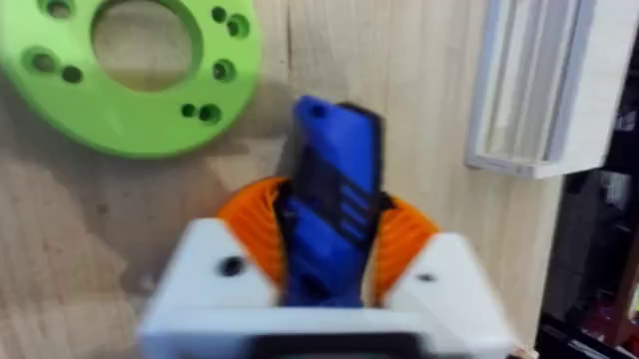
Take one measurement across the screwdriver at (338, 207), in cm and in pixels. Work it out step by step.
Real span ≈ 4.7 cm
Edges: (282, 198), (378, 214)
Span in the image = √((378 - 282)² + (214 - 198)²) = 97 px
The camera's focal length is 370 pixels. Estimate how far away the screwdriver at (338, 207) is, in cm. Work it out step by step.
Depth = focal length × real span / span in the image = 370 × 4.7 / 97 = 17.9 cm
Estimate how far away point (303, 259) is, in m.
0.177
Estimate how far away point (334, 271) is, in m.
0.174
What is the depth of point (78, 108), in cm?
12.5
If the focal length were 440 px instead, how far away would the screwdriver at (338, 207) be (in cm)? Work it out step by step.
Depth = focal length × real span / span in the image = 440 × 4.7 / 97 = 21.3 cm
